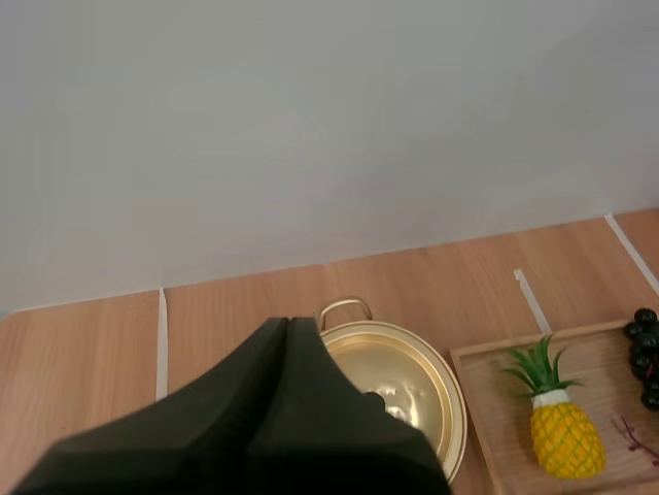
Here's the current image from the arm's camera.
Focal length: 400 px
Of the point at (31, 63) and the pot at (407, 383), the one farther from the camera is the pot at (407, 383).
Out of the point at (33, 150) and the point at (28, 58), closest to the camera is the point at (28, 58).
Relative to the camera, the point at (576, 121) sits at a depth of 39 centimetres.
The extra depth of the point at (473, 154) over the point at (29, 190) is 7 centimetres.
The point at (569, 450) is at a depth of 35 centimetres.
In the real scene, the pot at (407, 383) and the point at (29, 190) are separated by 37 centimetres, point to point.
